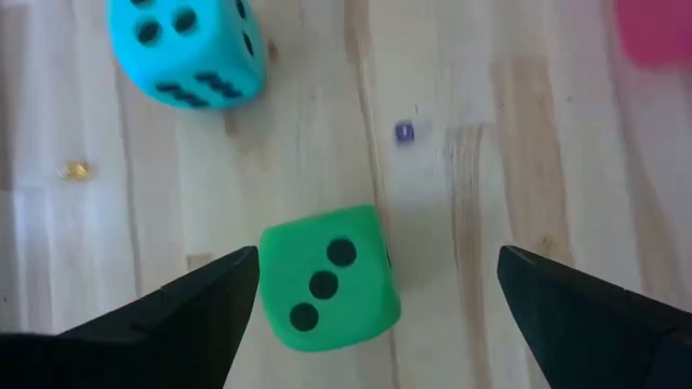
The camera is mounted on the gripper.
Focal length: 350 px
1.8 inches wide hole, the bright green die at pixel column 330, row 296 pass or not nope
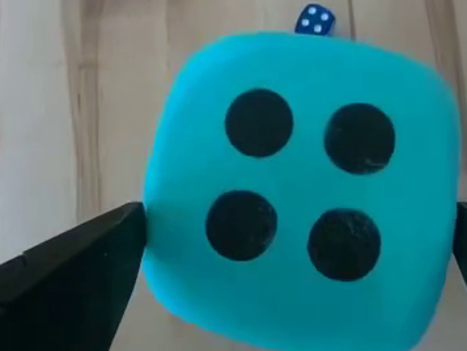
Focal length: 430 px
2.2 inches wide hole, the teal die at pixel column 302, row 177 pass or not nope
